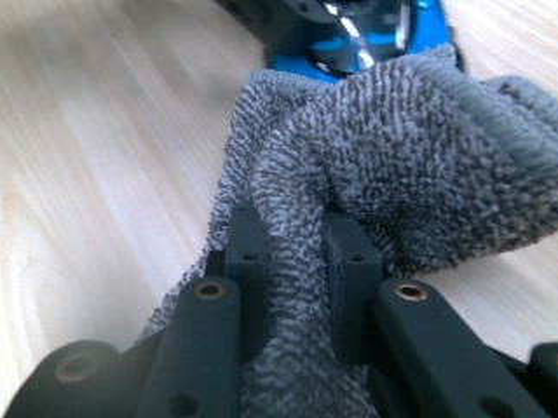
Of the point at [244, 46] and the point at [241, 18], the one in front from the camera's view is the point at [241, 18].
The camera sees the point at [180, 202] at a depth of 14 centimeters.
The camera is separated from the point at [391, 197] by 9 centimeters.
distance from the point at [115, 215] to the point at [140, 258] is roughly 2 centimeters
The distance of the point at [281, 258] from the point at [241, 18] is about 9 centimeters.
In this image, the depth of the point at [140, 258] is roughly 13 centimeters.
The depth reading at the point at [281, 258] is 8 centimeters.
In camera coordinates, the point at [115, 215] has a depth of 14 centimeters.
